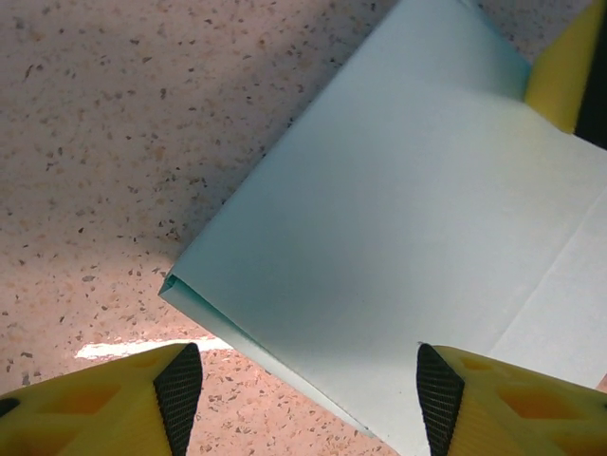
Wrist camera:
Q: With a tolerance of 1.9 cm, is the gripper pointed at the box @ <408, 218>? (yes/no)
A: no
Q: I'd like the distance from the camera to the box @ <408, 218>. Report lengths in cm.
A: about 13 cm
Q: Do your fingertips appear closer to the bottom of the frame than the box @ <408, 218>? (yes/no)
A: yes
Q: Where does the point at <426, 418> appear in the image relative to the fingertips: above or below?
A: below
